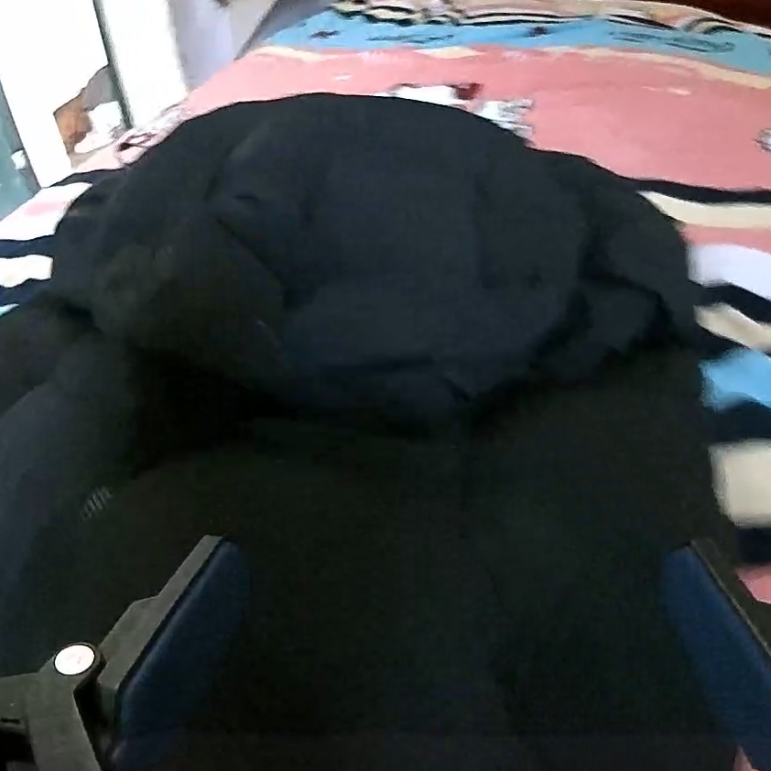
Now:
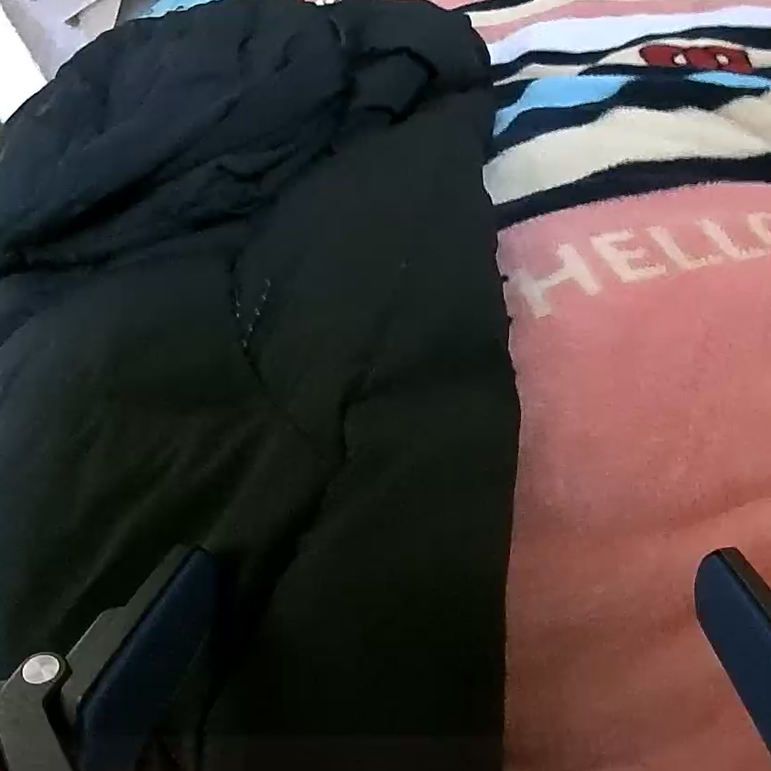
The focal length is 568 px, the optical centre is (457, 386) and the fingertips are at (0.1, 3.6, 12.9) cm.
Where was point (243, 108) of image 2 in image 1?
[489, 325]
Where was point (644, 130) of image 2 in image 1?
out of view
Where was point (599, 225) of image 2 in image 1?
out of view
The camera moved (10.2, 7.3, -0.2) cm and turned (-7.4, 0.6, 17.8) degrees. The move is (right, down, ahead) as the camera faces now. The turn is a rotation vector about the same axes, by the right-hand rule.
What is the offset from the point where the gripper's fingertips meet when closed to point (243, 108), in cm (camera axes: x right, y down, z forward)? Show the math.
In image 1: (489, 325)
Lens distortion: too large to triangulate
Depth ≈ 23.4 cm
Right of the camera ≈ -10.3 cm
Down from the camera ≈ -13.3 cm
From the fingertips = (right, down, depth) − fingertips = (-10.3, -13.3, 23.4) − (0.1, 3.6, 12.9) = (-10.4, -16.9, 10.5) cm
Between the fingers? no
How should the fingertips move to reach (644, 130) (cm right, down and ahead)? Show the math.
In image 1: out of view, so can't triangulate
Depth ≈ 23.4 cm
Right of the camera ≈ 8.7 cm
Down from the camera ≈ -11.9 cm
From the fingertips = (right, down, depth) − fingertips = (8.7, -11.9, 23.4) − (0.1, 3.6, 12.9) = (8.6, -15.5, 10.5) cm
Between the fingers? no
